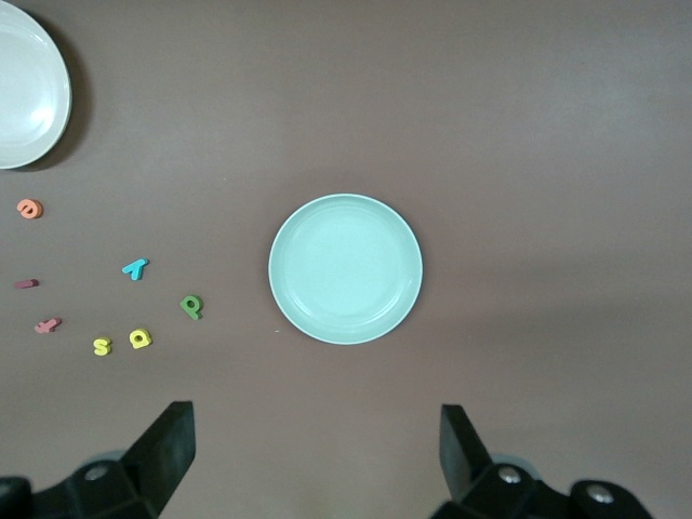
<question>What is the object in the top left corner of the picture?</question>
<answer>A white plate, partly cut off.</answer>
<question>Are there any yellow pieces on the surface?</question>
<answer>Yes, two small ones.</answer>
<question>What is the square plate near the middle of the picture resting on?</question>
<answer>A plain surface, but the plate is round.</answer>
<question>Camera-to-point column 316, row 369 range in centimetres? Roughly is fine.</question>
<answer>59</answer>
